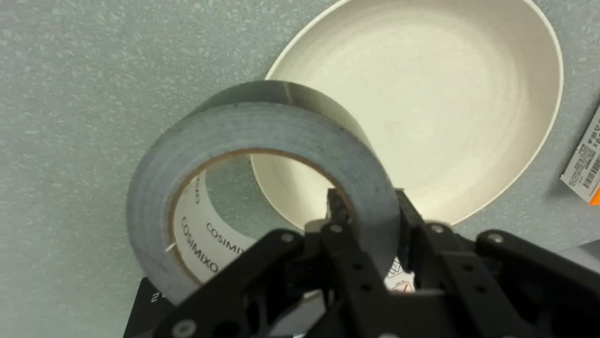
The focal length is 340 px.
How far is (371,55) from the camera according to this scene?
0.266 m

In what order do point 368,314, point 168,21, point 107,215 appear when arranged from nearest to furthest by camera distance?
point 368,314 → point 168,21 → point 107,215

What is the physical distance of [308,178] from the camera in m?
0.331

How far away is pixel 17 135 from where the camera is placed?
0.286 meters

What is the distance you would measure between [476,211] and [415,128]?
0.115m

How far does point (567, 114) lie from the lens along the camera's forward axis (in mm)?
316

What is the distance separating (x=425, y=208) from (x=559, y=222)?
19.1 centimetres

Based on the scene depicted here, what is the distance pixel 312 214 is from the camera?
0.350 metres

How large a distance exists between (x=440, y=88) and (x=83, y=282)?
44.6 centimetres

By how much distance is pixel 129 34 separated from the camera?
9.70 inches

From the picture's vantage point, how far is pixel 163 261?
0.490 ft

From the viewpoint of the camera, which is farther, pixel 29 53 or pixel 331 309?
pixel 29 53

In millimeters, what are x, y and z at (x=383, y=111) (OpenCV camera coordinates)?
(70, -51, 295)

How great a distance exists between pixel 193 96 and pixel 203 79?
0.017 metres

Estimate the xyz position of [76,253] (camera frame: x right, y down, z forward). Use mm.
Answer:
(-249, 92, 381)

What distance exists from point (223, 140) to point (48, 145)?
0.250 m

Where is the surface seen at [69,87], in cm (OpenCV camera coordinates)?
(-17.9, -6.4, 26.5)

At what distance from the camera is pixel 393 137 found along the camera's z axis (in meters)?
0.311

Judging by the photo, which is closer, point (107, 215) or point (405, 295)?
point (405, 295)

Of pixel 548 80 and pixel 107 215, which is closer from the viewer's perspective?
pixel 548 80

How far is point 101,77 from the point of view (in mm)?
263

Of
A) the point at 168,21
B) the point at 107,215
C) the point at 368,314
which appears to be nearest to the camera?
the point at 368,314

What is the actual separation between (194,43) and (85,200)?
0.197 m
